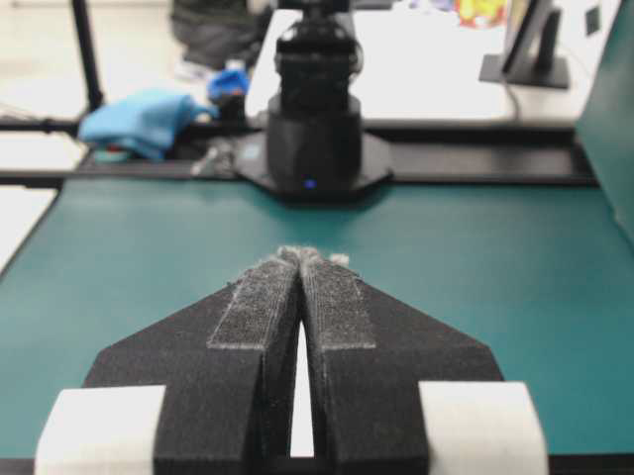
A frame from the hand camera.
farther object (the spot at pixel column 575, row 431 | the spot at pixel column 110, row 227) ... the spot at pixel column 110, row 227
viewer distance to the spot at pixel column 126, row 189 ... 82.7 centimetres
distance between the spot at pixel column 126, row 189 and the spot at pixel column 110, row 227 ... 9.7 centimetres
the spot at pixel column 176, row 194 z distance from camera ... 81.7 centimetres
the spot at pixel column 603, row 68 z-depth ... 79.1 centimetres
